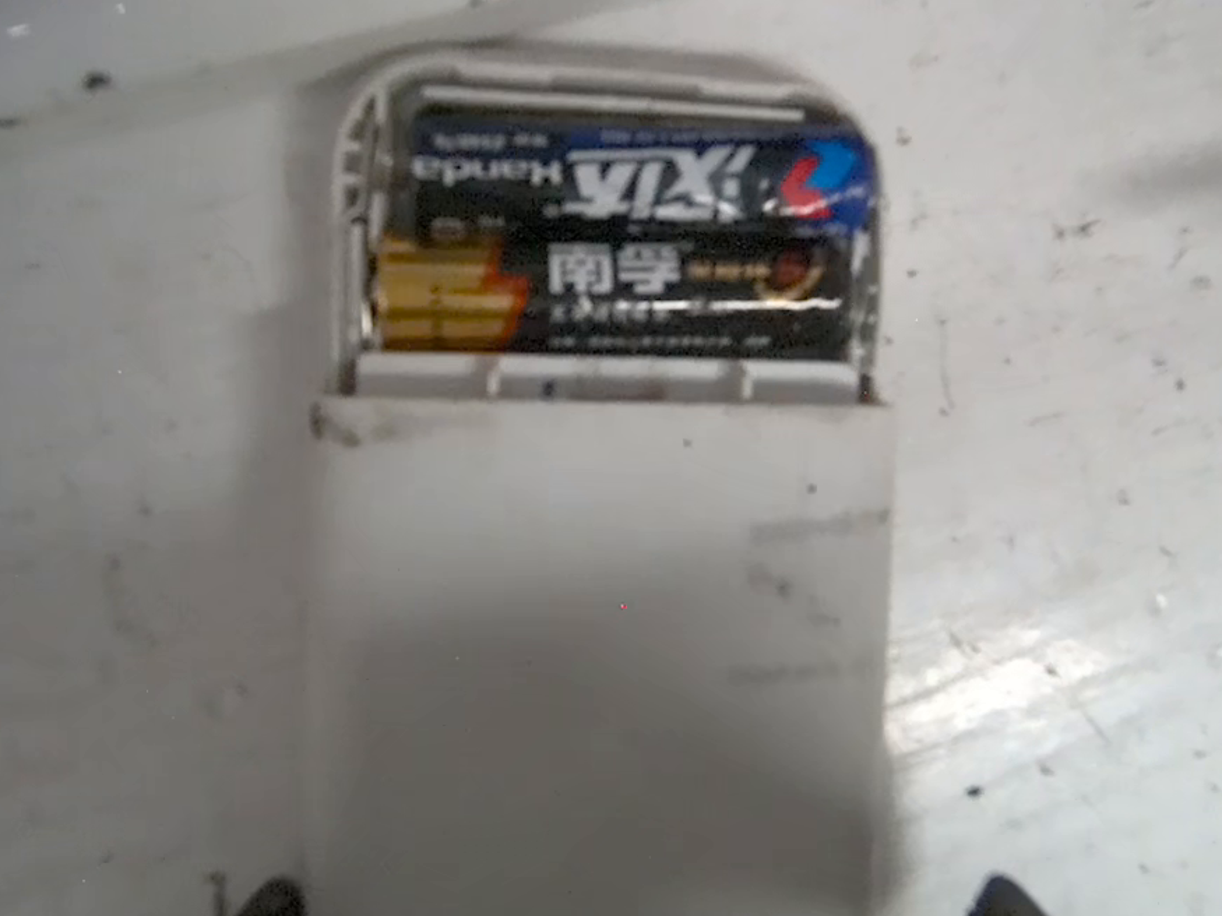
Question: Find the distance between the battery at (745, 291) and the camera. Use inches. Roughly is fine.
Answer: Approximately 3in.

